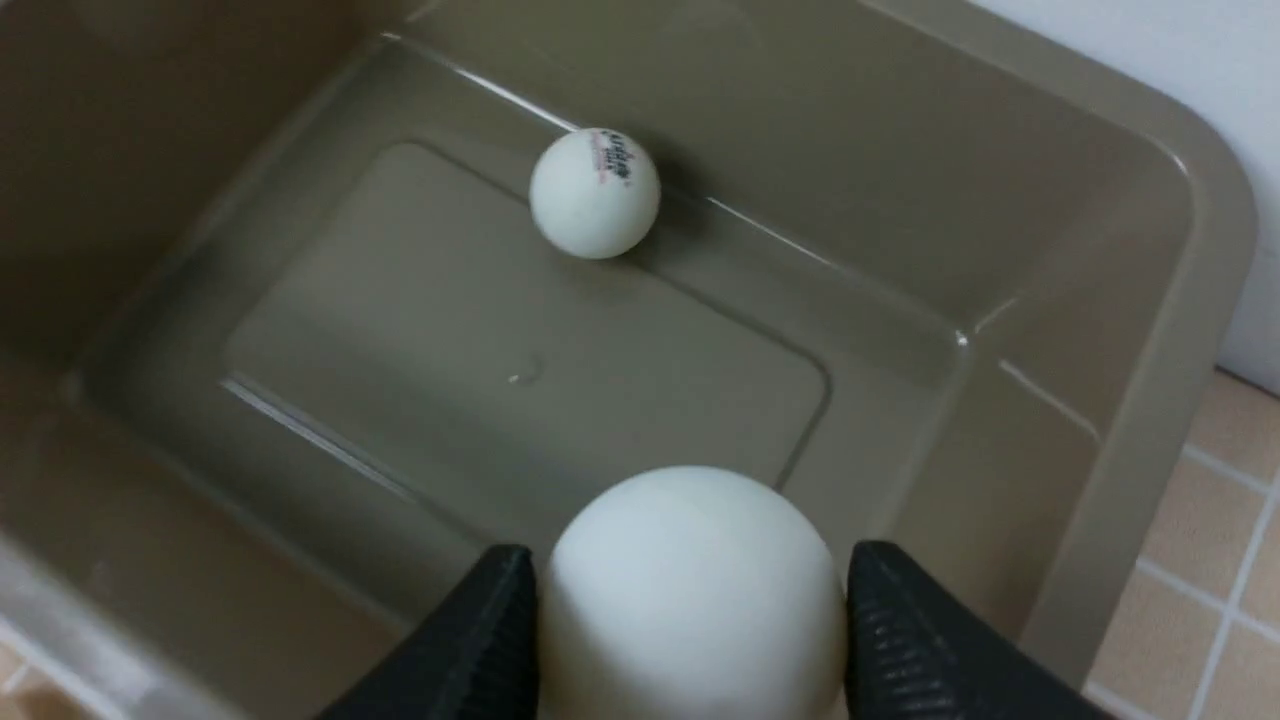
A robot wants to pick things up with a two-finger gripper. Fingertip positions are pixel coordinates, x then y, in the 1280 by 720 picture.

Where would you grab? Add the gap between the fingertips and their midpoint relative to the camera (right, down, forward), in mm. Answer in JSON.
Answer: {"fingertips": [[507, 148], [689, 285]], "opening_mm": 79, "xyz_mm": [-21, -53, 299]}

